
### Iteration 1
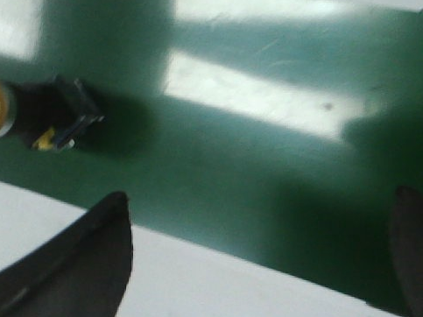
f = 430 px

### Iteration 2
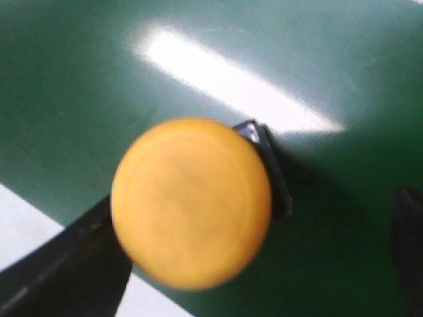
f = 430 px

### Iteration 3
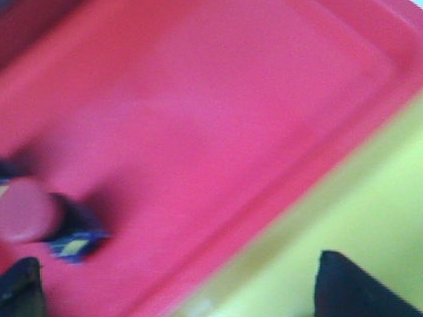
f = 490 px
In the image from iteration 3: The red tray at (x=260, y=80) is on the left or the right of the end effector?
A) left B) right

B)

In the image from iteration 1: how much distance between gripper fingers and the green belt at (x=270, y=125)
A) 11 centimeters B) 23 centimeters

A)

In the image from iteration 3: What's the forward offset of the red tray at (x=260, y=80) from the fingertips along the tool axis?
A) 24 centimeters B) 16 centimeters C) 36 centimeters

A)

